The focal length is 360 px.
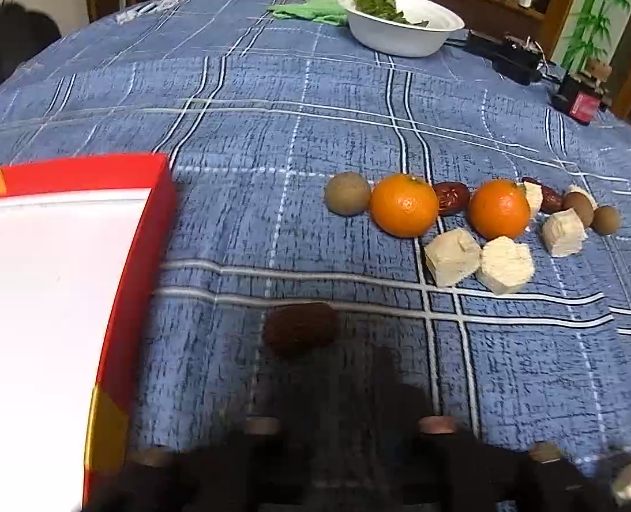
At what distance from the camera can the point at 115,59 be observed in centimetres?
30.6

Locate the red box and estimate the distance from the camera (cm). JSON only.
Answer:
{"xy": [131, 290], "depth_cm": 11.5}

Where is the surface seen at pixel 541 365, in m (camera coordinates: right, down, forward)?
(0.099, 0.048, 0.129)

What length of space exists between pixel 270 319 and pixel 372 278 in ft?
0.16

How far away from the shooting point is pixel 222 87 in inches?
10.06

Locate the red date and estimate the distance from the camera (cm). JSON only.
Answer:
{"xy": [301, 329], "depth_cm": 12.7}

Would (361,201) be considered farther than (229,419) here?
Yes

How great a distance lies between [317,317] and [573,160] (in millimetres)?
284

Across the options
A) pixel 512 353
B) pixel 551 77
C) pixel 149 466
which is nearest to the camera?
pixel 149 466

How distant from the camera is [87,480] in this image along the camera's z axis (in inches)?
2.57

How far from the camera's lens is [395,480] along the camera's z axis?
0.10 m

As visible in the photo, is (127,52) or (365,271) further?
(127,52)

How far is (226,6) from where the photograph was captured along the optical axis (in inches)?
16.77

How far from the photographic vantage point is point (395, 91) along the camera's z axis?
0.877 ft

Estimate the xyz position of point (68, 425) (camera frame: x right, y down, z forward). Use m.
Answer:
(-0.092, 0.060, 0.096)

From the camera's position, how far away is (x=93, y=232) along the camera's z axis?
152 mm

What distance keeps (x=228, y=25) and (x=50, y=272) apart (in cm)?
39.2

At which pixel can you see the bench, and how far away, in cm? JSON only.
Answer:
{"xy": [598, 377], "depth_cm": 12.4}

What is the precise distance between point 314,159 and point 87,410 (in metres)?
0.17

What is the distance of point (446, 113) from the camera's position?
268 mm
